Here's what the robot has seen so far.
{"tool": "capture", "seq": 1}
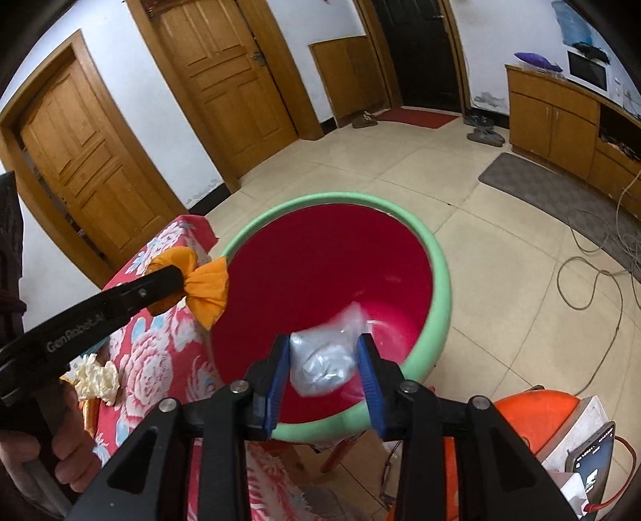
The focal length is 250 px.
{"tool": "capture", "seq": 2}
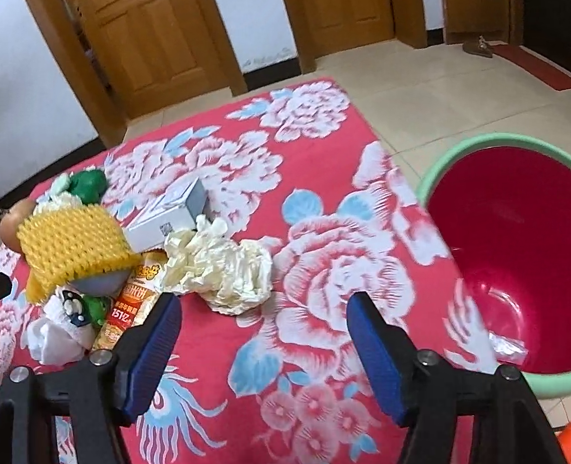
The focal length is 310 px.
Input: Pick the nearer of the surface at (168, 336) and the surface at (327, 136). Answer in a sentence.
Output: It looks like the surface at (168, 336) is nearer.
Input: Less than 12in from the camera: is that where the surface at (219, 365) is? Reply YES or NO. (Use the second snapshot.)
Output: YES.
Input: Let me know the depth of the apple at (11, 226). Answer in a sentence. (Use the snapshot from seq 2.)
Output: The apple at (11, 226) sits about 10in away.
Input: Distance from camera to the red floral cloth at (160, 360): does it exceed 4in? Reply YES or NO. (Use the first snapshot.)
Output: YES.
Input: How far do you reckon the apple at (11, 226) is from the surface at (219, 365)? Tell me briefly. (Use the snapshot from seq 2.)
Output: About 12in apart.
